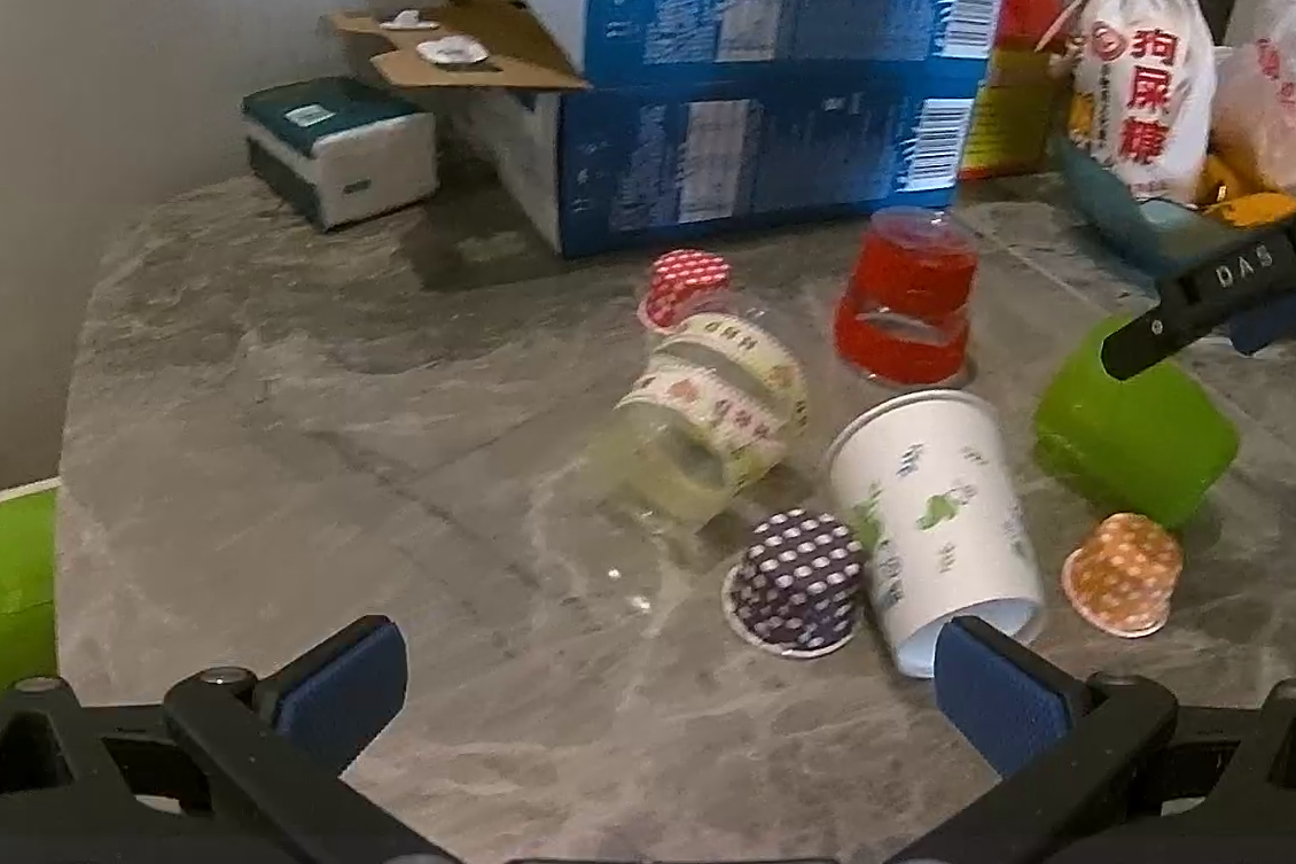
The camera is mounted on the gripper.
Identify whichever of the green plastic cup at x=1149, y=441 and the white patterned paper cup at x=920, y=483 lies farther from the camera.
The green plastic cup
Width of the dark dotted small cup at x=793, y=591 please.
1.7in
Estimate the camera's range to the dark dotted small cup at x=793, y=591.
10.8in
